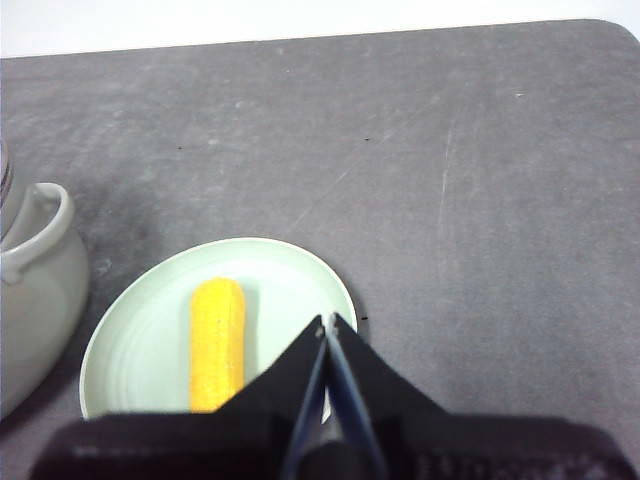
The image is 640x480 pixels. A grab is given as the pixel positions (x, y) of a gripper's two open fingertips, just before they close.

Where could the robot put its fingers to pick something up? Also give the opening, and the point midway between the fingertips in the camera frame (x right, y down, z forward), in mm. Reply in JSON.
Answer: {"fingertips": [[186, 358], [259, 347]], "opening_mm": 56, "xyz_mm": [-79, 86, 340]}

